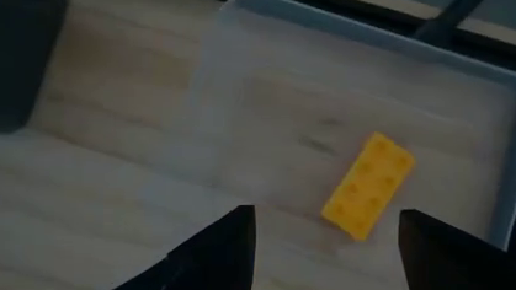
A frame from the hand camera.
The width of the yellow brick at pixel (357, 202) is 3 cm.
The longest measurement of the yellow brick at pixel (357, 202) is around 6 cm.
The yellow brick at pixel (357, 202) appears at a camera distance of 25 cm.
